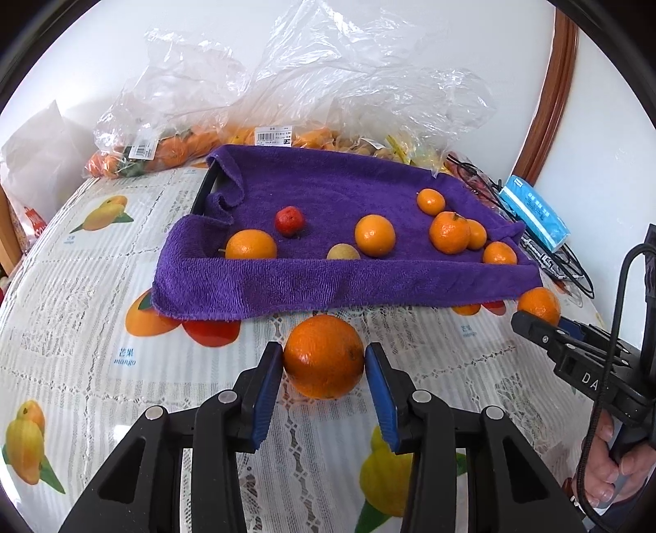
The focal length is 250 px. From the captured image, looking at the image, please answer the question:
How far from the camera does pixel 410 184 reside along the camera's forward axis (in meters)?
0.324

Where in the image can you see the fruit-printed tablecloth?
(82, 287)

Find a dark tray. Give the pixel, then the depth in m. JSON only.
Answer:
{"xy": [204, 190], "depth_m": 0.185}

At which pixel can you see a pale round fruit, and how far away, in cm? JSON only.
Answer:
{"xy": [343, 251], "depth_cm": 17.1}

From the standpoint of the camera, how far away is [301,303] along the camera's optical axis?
0.147 meters

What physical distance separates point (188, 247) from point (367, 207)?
0.194 m

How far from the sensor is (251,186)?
0.817ft

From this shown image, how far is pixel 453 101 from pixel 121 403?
0.357 m

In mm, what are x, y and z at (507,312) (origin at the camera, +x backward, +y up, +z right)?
(-201, -28, 183)

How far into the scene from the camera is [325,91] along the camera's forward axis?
25.7 centimetres

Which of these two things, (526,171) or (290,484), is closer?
(290,484)

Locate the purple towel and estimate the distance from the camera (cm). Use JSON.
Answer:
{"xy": [328, 283], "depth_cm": 14.4}

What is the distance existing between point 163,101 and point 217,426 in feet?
1.014

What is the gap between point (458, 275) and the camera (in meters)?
0.169

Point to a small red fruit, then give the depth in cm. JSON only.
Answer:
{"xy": [289, 222], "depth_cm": 18.8}

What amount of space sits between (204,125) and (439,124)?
319mm

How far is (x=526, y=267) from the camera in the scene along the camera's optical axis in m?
0.197

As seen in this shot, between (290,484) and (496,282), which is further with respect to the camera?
(496,282)

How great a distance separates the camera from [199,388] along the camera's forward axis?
4.48 inches

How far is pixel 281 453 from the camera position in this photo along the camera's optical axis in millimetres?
101

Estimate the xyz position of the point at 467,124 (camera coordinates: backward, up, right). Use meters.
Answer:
(-0.257, 0.224, 0.201)

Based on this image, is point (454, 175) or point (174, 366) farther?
point (454, 175)
